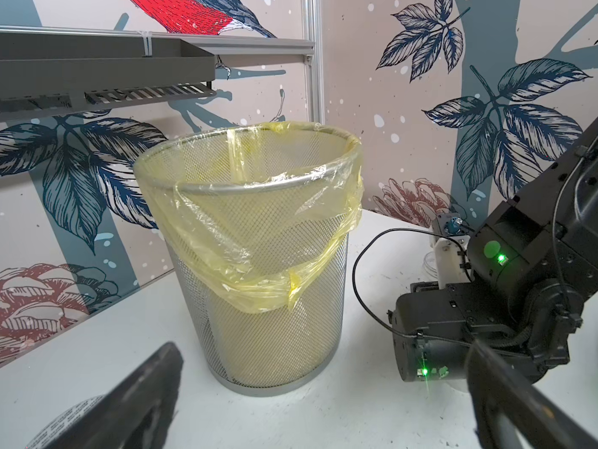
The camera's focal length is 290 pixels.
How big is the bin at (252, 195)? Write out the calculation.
Physical span ≈ 35.4 cm
Edges: (235, 127), (326, 363)
Apparent span = √((326 − 235)² + (363 − 127)²) = 253 px
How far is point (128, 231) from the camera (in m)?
0.571
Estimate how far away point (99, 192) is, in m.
0.523
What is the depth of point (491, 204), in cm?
66.0
